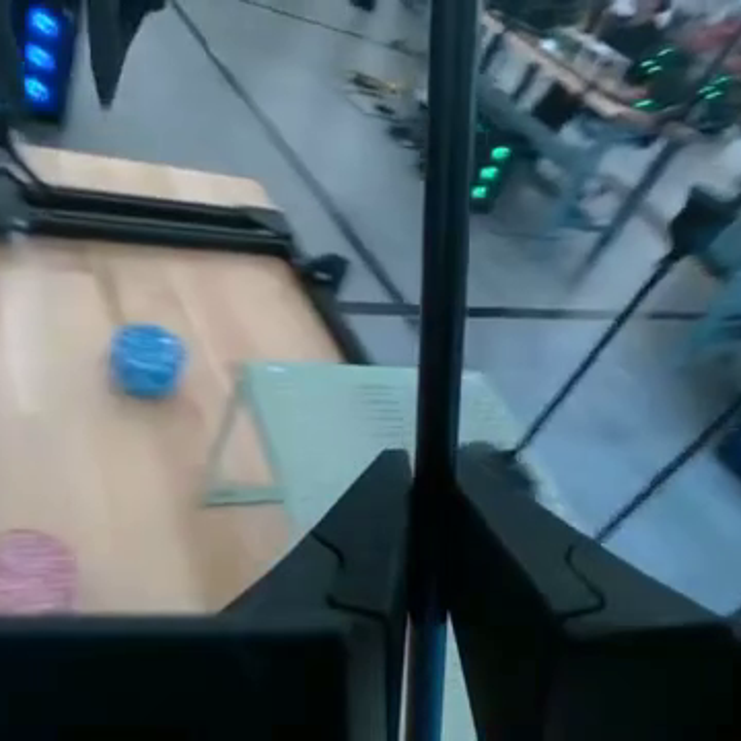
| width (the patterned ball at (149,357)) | 0.060 metres |
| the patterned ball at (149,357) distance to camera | 0.565 metres |
